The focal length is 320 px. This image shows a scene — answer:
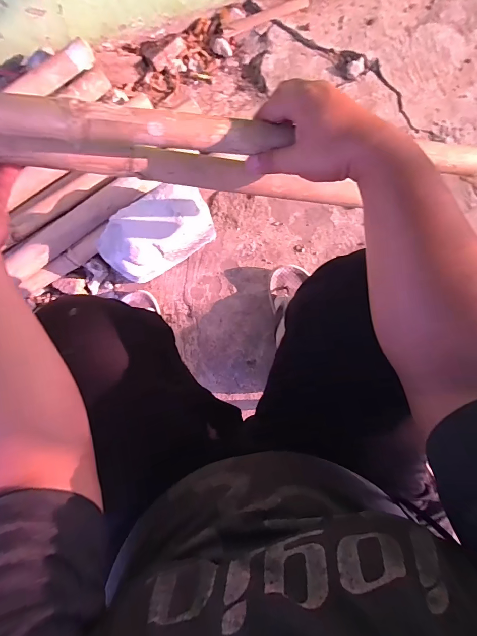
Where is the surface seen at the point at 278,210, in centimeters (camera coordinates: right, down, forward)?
(9.8, -26.7, 80.0)

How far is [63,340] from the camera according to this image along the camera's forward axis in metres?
0.32

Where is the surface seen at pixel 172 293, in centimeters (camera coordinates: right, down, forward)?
(-16.3, -6.1, 79.2)

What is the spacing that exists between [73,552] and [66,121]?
336mm

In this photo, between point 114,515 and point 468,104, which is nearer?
point 114,515

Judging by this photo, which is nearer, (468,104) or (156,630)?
(156,630)

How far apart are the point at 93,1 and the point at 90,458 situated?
0.87 meters

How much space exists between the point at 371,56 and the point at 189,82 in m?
0.45

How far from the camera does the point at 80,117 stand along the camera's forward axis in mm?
274

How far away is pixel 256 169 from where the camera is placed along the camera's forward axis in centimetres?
33.3

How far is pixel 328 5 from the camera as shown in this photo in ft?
2.60

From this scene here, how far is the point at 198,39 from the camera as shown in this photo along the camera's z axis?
80.7 cm

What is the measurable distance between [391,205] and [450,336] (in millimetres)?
118

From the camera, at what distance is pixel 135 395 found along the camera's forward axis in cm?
38.0

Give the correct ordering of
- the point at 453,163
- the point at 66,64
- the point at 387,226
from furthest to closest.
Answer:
the point at 66,64, the point at 453,163, the point at 387,226

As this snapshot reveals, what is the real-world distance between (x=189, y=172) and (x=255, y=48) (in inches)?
27.49

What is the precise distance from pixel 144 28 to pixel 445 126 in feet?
2.57

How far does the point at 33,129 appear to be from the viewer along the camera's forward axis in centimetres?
27.4

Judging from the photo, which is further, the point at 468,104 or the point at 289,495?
the point at 468,104

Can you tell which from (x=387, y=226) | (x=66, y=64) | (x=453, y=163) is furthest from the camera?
(x=66, y=64)

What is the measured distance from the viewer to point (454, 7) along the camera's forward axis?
80.7 cm

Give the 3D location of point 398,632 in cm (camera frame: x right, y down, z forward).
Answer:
(9.1, 17.8, 18.2)

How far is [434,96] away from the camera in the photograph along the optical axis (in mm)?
800
